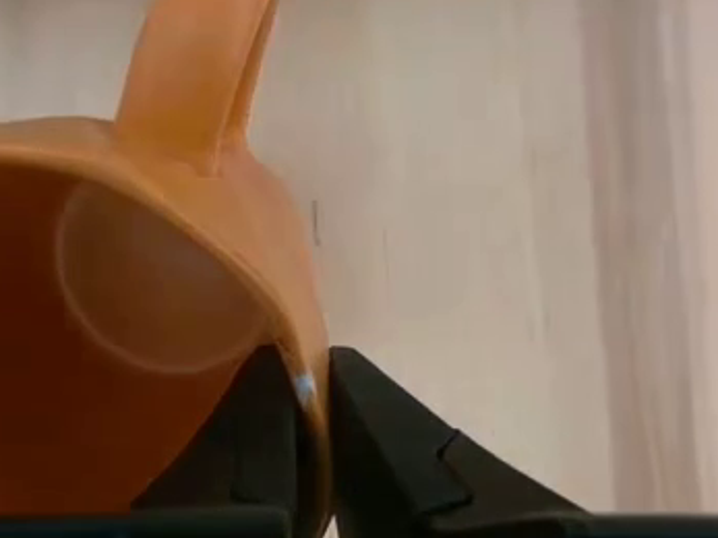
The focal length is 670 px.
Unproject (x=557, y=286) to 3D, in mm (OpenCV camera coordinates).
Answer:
(66, 6, 239)

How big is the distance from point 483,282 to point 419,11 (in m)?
0.094

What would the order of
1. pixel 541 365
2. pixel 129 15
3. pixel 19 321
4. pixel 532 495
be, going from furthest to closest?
pixel 541 365, pixel 129 15, pixel 19 321, pixel 532 495

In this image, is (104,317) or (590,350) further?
(590,350)

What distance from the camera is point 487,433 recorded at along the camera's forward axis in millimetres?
239

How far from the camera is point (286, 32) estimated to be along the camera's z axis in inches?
8.86

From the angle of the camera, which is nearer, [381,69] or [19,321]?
[19,321]

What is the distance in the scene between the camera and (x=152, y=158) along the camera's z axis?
9.4 centimetres

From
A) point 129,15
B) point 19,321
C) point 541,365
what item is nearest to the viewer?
point 19,321

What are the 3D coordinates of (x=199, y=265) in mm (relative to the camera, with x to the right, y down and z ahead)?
(-35, -1, 144)

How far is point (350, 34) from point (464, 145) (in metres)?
0.054

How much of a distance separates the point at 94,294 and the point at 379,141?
11.8 cm

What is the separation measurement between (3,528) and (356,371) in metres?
0.066

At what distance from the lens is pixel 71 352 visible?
142 mm

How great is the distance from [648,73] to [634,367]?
0.323 ft

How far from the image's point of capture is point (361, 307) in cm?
23.3

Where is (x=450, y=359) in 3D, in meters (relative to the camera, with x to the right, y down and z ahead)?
(0.030, 0.031, 0.237)

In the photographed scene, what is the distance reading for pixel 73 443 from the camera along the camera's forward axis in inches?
5.15

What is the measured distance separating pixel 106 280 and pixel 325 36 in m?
0.124

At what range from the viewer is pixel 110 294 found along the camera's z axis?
0.145 meters

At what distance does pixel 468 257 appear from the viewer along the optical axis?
236 mm

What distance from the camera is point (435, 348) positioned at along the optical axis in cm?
23.6

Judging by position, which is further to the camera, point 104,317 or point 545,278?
point 545,278
